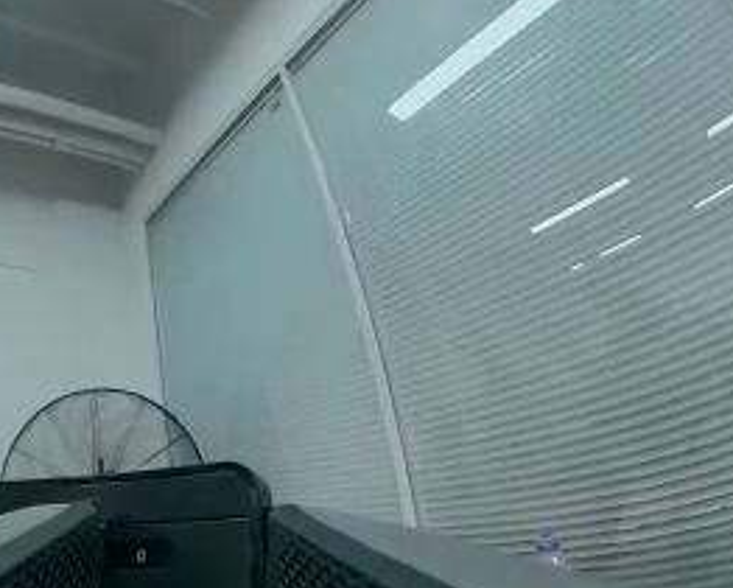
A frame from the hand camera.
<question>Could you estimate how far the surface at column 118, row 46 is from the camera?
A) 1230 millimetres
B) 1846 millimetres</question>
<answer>B</answer>
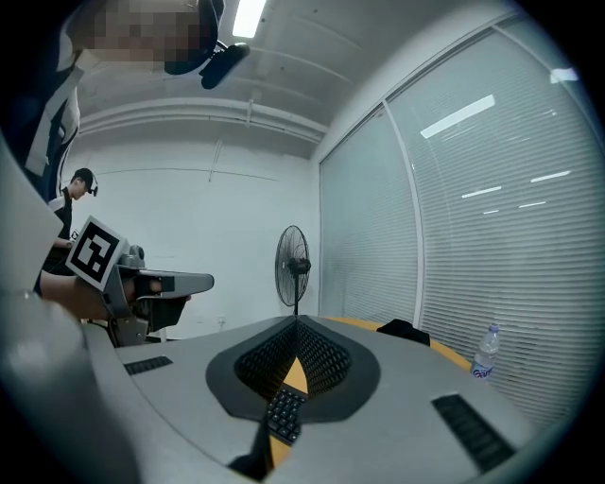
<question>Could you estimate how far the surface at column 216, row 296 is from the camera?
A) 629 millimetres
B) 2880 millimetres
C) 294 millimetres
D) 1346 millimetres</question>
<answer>D</answer>
